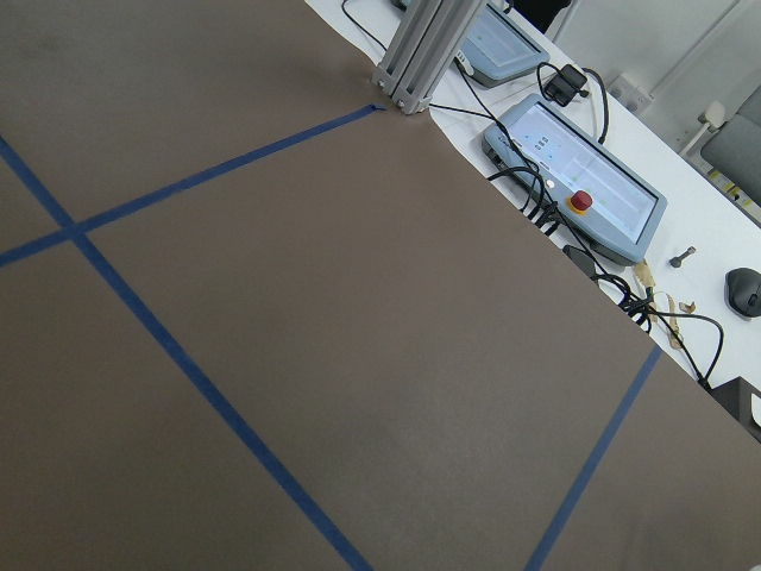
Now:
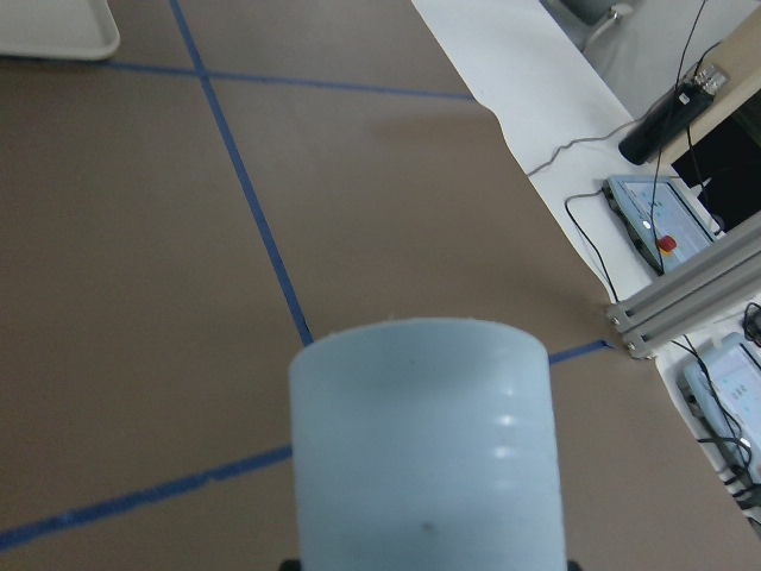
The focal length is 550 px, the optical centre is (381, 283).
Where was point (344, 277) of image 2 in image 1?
[45, 88]
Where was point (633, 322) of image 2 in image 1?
[395, 79]
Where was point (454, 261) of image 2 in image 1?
[187, 55]
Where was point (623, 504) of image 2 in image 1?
[408, 238]
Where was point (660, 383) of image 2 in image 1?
[439, 133]
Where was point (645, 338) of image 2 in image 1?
[409, 90]
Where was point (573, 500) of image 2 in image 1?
[354, 243]
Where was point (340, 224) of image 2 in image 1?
[31, 36]
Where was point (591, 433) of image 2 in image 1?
[368, 186]
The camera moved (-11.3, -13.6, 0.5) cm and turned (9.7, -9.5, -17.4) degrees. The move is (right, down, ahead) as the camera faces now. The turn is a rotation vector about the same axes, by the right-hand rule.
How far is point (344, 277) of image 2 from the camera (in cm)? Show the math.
In image 1: (45, 88)
Lens distortion: small
Without the rotation = (45, 88) rotated by (-9.7, 9.5, 17.4) degrees = (222, 130)
Shift in y = 130 - 277 = -147 px
Pixels from centre = 130 - 283 = -153 px
Depth = (focal length * move down - pixels from centre * move ahead) / shift = (550 * (-13.6) - (-153) * 0.5) / (-147) = (-7480 - (-76.5)) / (-147) = -7403.5 / (-147) = 50.4 cm
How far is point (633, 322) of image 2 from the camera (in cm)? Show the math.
In image 1: (395, 79)
Lens distortion: small
Without the rotation = (395, 79) rotated by (-9.7, 9.5, 17.4) degrees = (530, 201)
Shift in y = 201 - 322 = -121 px
Pixels from centre = 201 - 283 = -82 px
Depth = (focal length * move down - pixels from centre * move ahead) / shift = (550 * (-13.6) - (-82) * 0.5) / (-121) = (-7480 - (-41)) / (-121) = -7439 / (-121) = 61.5 cm
